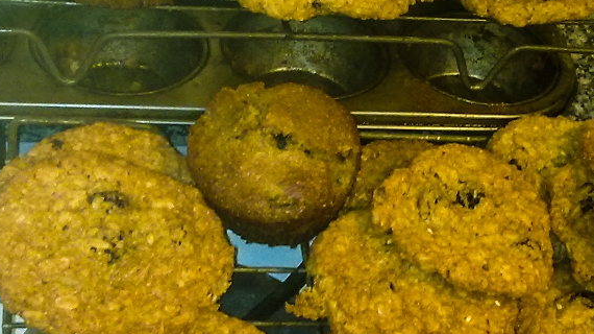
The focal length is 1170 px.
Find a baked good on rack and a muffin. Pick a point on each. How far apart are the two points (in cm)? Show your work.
Baked good on rack: at (103, 252), depth ≈ 45.9 cm
Muffin: at (274, 160), depth ≈ 50.5 cm
Gap in the image plane ≈ 7.0 cm
Depth gap = 50.5 - 45.9 = 4.6 cm
Total distance = √(gap in the image plane² + depth gap²) = √(7.0² + 4.6²) = 8.4 cm
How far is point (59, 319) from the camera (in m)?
0.45
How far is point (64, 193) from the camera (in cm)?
46.3
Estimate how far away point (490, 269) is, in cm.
47.7
